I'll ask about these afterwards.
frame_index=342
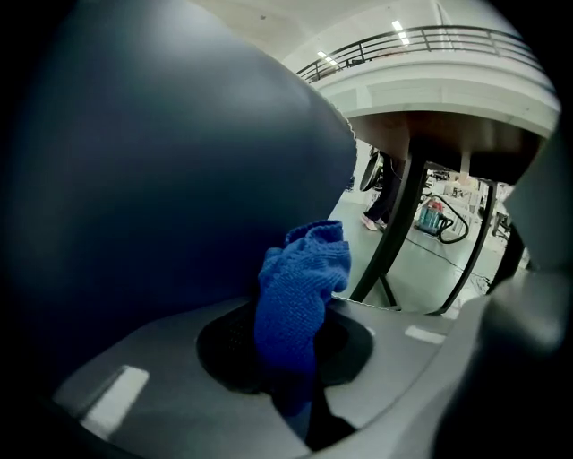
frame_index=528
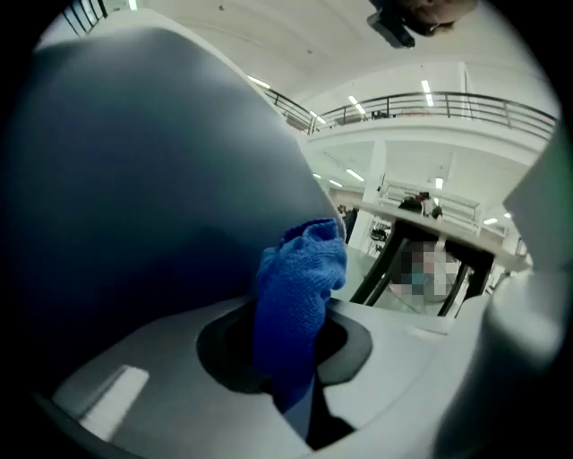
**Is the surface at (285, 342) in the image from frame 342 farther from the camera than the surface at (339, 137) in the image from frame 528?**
No

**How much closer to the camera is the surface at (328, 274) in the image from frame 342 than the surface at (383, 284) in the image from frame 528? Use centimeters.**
58.8 centimeters

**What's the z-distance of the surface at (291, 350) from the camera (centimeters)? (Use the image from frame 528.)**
~6.6 centimeters

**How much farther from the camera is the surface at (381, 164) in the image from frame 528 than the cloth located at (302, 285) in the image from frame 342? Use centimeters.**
203.9 centimeters

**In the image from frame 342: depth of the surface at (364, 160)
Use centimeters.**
~204.0 centimeters

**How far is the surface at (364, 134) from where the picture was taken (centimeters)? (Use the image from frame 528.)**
~230.3 centimeters

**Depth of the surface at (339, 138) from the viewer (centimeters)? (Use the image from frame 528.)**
~284.2 centimeters

